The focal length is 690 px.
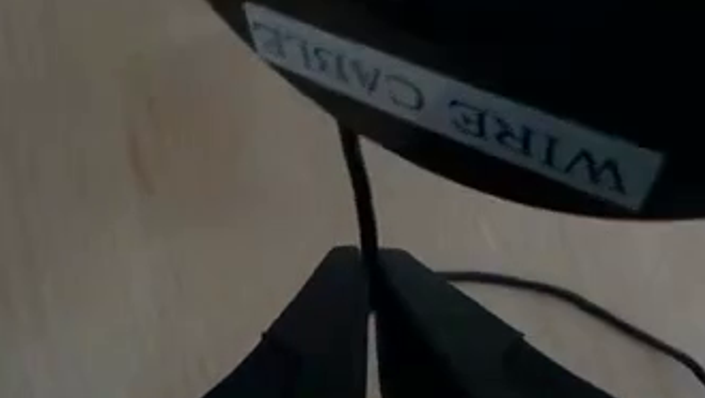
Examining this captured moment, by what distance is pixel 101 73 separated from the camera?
169 millimetres

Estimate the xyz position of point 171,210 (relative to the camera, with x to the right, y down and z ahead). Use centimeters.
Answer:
(-4.3, 0.3, 16.3)

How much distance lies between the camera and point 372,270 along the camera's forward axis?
0.10m

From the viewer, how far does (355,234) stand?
0.17 meters

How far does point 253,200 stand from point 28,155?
0.06m

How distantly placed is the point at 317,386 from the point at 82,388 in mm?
104

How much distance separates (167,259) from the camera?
0.16m

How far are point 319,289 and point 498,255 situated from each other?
0.09 meters

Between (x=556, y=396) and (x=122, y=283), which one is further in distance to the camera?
(x=122, y=283)

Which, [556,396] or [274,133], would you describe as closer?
[556,396]

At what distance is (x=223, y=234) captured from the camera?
164 mm

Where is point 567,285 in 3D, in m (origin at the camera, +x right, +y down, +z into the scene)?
(0.052, 0.021, 0.175)

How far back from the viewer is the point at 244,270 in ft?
0.53

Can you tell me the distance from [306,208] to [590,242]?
72 mm

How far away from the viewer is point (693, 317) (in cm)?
17.8

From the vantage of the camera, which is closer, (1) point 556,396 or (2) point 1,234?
(1) point 556,396

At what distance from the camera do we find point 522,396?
0.210ft

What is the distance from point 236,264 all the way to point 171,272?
15mm

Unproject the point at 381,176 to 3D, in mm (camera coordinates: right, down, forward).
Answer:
(7, -6, 174)

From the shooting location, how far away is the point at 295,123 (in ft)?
0.57

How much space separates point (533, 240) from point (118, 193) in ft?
0.33

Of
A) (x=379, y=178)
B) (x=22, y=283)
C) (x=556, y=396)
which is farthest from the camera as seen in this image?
(x=379, y=178)

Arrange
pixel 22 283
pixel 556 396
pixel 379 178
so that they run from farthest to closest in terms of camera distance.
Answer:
pixel 379 178 → pixel 22 283 → pixel 556 396
